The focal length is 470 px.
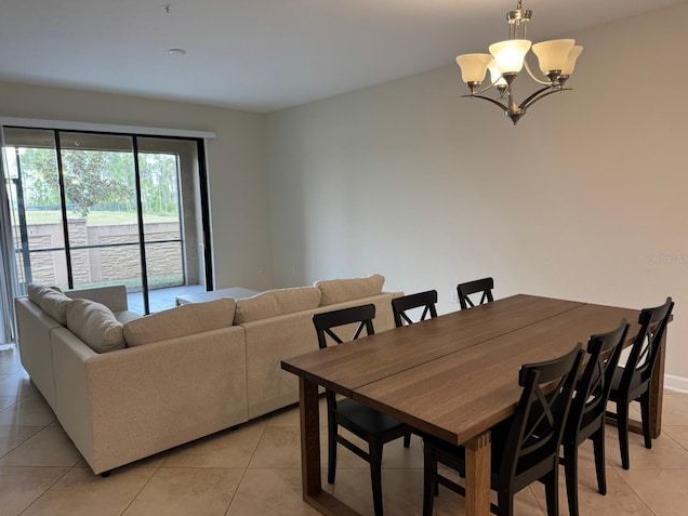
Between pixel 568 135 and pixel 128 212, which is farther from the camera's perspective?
pixel 128 212

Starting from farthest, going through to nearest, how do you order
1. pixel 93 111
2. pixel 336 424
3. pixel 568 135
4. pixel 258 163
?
pixel 258 163 > pixel 93 111 > pixel 568 135 > pixel 336 424

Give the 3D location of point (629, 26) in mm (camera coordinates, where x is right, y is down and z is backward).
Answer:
(2092, -1699, -3457)

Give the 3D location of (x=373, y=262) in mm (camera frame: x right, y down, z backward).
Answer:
(356, 52, -5633)

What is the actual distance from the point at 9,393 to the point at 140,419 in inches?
76.9

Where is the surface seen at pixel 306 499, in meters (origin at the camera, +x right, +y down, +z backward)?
(-0.18, 1.17, -2.27)

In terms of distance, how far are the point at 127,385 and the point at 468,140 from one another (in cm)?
362

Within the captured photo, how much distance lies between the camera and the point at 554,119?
155 inches

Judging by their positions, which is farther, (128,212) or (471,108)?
(128,212)

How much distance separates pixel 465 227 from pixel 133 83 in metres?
3.83

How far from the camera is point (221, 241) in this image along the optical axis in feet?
21.9

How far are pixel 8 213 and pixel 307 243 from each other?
11.3 ft

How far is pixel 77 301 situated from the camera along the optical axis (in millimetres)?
2943

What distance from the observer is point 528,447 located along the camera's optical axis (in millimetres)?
1753

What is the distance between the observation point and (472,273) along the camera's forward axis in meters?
4.67

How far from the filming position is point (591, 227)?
12.5 ft

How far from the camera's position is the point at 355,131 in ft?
18.5

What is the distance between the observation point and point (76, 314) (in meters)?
2.83

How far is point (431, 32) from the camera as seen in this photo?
367 centimetres

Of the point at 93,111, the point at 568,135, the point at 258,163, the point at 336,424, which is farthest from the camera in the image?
the point at 258,163

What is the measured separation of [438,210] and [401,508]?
10.6 feet

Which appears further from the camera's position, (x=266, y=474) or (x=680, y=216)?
(x=680, y=216)

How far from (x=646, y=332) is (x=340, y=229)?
410 centimetres
